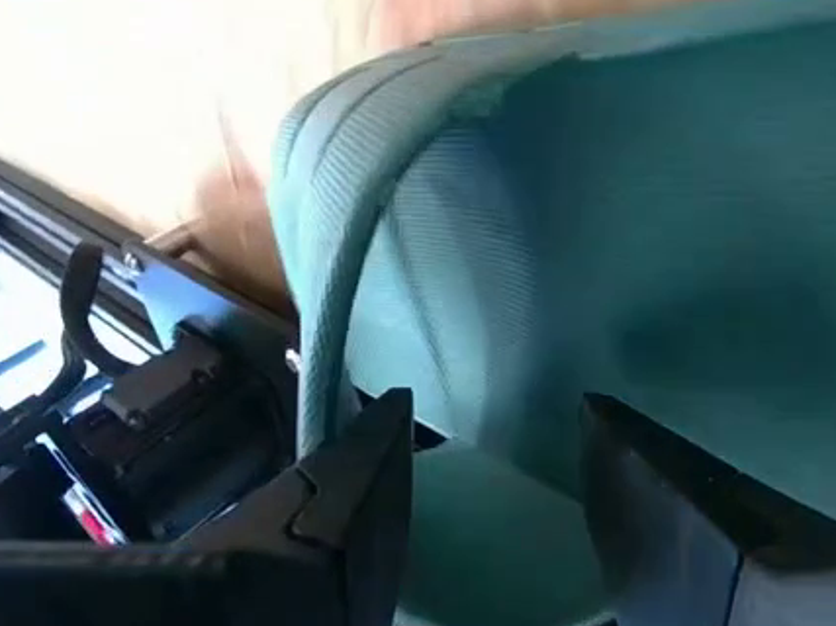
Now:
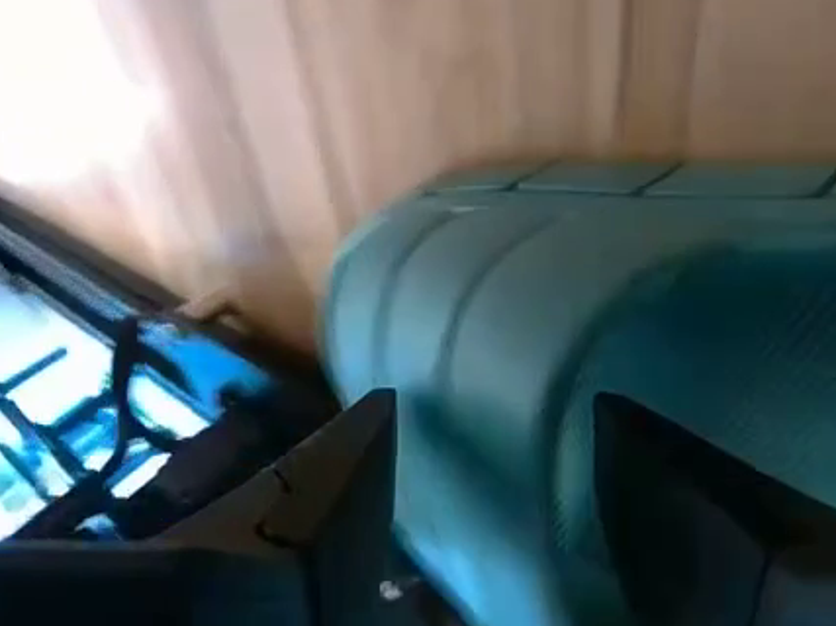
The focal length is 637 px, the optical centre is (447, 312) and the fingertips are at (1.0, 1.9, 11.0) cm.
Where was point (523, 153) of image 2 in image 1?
[472, 27]
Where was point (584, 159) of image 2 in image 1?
[528, 23]
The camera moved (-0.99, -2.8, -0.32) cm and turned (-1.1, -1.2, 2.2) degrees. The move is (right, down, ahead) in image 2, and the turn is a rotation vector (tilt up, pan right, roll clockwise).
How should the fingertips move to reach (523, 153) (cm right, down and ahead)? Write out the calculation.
Match in image 1: (472, 27)
Lens distortion: small
With the camera's turn undone = (472, 27) rotated by (1.1, 1.2, -2.2) degrees = (474, 11)
Shift in y = 11 - 153 = -142 px
Pixels from centre = 11 - 312 = -301 px
Depth = (focal length * move down - pixels from centre * move ahead) / shift = (637 * (-2.8) - (-301) * (-0.32)) / (-142) = (-1783.6 - 96.32) / (-142) = -1879.92 / (-142) = 13.2 cm
Right of the camera = (x - centre x) * depth / focal length = (523 - 447) * 13.2 / 637 = 1.6 cm
Down from the camera = (y - centre y) * depth / focal length = (153 - 312) * 13.2 / 637 = -3.3 cm
Offset = (right, down, depth) - fingertips = (1.6, -3.3, 13.2) - (1.0, 1.9, 11.0) = (0.6, -5.2, 2.2) cm
Would the fingertips close on that exact spot? no
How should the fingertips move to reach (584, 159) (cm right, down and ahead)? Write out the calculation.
Match in image 1: (528, 23)
Lens distortion: small
With the camera's turn undone = (528, 23) rotated by (1.1, 1.2, -2.2) degrees = (531, 4)
Shift in y = 4 - 159 = -155 px
Pixels from centre = 4 - 312 = -308 px
Depth = (focal length * move down - pixels from centre * move ahead) / shift = (637 * (-2.8) - (-308) * (-0.32)) / (-155) = (-1783.6 - 98.56) / (-155) = -1882.16 / (-155) = 12.1 cm
Right of the camera = (x - centre x) * depth / focal length = (584 - 447) * 12.1 / 637 = 2.6 cm
Down from the camera = (y - centre y) * depth / focal length = (159 - 312) * 12.1 / 637 = -2.9 cm
Offset = (right, down, depth) - fingertips = (2.6, -2.9, 12.1) - (1.0, 1.9, 11.0) = (1.6, -4.8, 1.1) cm
Would the fingertips close on that exact spot? no
